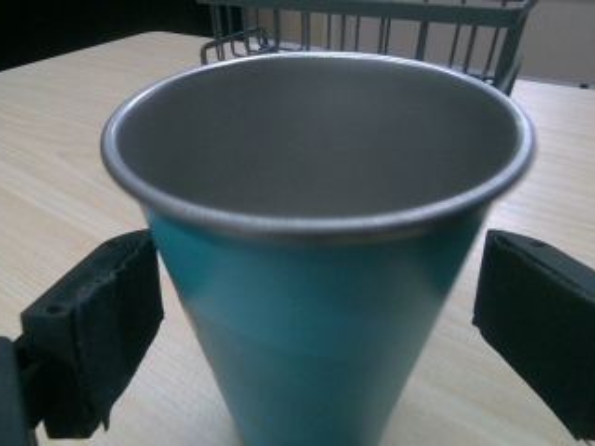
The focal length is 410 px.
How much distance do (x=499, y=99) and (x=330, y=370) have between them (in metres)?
0.062

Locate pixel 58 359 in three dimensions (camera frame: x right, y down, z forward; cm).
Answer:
(-3.9, 2.2, 6.3)

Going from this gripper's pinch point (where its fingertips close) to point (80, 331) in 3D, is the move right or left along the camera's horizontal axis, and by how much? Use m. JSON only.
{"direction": "left", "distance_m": 0.039}

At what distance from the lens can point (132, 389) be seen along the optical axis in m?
0.158

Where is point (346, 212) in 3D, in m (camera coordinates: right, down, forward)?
(0.016, -0.003, 0.133)

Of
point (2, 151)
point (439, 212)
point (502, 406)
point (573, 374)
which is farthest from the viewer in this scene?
point (2, 151)

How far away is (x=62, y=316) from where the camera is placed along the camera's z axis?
0.200 ft

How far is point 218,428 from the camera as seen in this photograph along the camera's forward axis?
0.480 feet

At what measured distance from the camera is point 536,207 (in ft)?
0.834

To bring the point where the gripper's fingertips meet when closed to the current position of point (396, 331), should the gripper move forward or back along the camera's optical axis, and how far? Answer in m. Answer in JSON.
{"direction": "back", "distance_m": 0.036}

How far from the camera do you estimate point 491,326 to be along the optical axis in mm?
90

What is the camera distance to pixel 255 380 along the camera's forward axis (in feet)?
0.303

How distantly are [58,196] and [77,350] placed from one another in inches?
9.61

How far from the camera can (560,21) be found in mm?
1307

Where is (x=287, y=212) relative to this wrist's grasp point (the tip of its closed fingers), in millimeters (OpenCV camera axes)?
(-7, -10, 22)

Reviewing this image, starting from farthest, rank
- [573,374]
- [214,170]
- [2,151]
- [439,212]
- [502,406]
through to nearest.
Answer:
[2,151], [502,406], [214,170], [573,374], [439,212]

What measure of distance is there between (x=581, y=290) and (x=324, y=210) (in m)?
0.077

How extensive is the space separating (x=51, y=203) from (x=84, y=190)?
0.89 inches

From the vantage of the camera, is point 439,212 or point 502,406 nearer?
point 439,212

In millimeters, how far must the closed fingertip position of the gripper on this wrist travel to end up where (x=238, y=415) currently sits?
55

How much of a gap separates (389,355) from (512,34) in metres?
0.231

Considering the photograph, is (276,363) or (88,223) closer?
(276,363)

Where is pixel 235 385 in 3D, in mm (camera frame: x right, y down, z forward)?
(-16, 41, 102)

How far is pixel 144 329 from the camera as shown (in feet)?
0.279

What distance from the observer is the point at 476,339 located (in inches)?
6.99

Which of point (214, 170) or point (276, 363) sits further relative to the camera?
point (214, 170)
